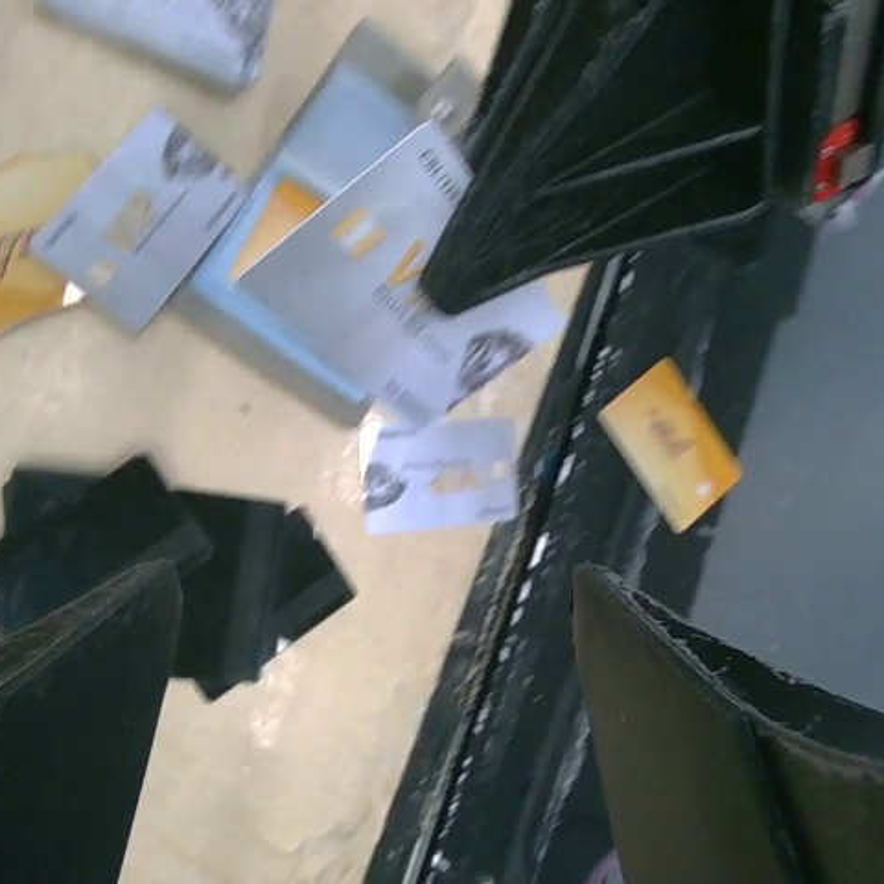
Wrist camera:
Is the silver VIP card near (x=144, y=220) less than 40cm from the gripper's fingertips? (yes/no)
yes
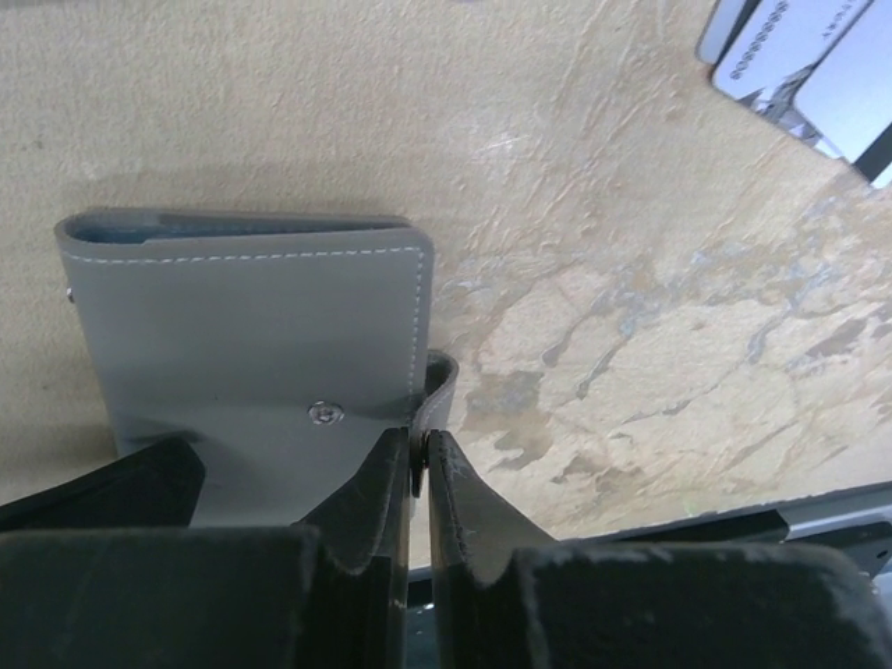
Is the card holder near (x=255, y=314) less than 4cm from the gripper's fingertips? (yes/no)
no
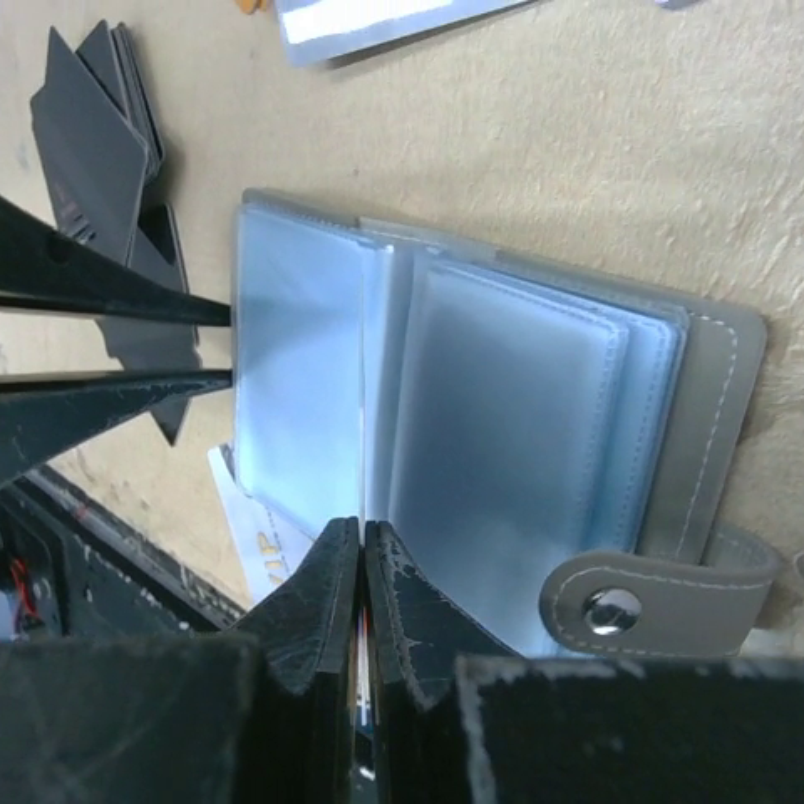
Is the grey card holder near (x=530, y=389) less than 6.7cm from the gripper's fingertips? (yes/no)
yes
